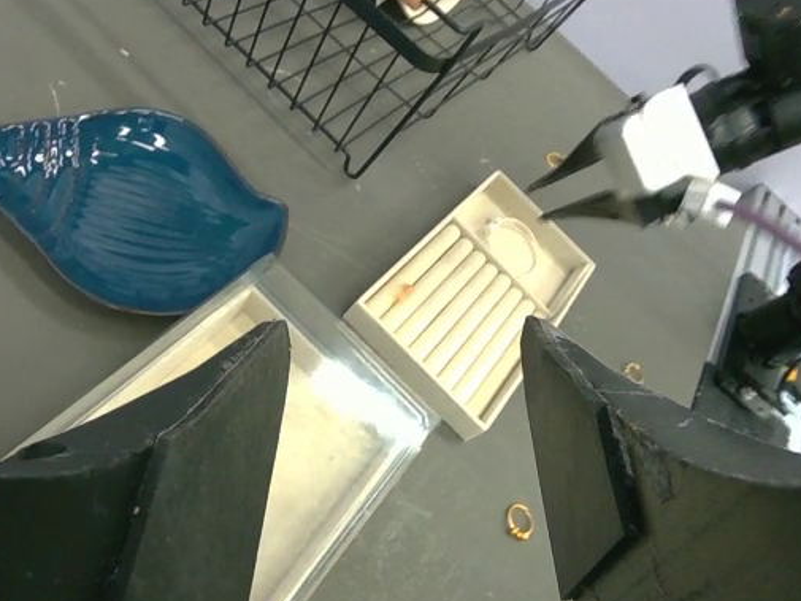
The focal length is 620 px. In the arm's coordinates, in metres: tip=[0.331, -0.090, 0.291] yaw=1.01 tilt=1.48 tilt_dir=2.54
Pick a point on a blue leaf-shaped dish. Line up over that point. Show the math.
Blue leaf-shaped dish: pixel (127, 195)
Going straight down, the gripper lands at: (217, 537)
Gap right in the picture ≈ -0.100 m
Gap up in the picture ≈ 0.208 m
Picture right, in the arm's axes = (cos(yaw), sin(yaw)) = (cos(1.01), sin(1.01)) = (0.532, 0.847)
Picture up, in the arm's axes = (-sin(yaw), cos(yaw)) = (-0.847, 0.532)
Move = gap right × picture right + gap up × picture up = -0.100 × (0.532, 0.847) + 0.208 × (-0.847, 0.532) = (-0.229, 0.026) m
Target = tip + move = (0.331, -0.090) + (-0.229, 0.026) = (0.102, -0.064) m
Distance to move = √((-0.229)² + 0.026²) = 0.230 m
Lined up before moving (within 0.02 m)? 0.230 ≥ 0.02, so no
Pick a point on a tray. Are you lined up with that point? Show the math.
Tray: pixel (444, 314)
Going straight down, the gripper lands at: (217, 537)
Gap right in the picture ≈ 0.150 m
Gap up in the picture ≈ 0.177 m
Picture right, in the arm's axes = (cos(yaw), sin(yaw)) = (cos(1.01), sin(1.01)) = (0.532, 0.847)
Picture up, in the arm's axes = (-sin(yaw), cos(yaw)) = (-0.847, 0.532)
Move = gap right × picture right + gap up × picture up = 0.150 × (0.532, 0.847) + 0.177 × (-0.847, 0.532) = (-0.070, 0.221) m
Target = tip + move = (0.331, -0.090) + (-0.070, 0.221) = (0.261, 0.131) m
Distance to move = √((-0.070)² + 0.221²) = 0.232 m
Lined up (within 0.02 m)? 0.232 ≥ 0.02, so no
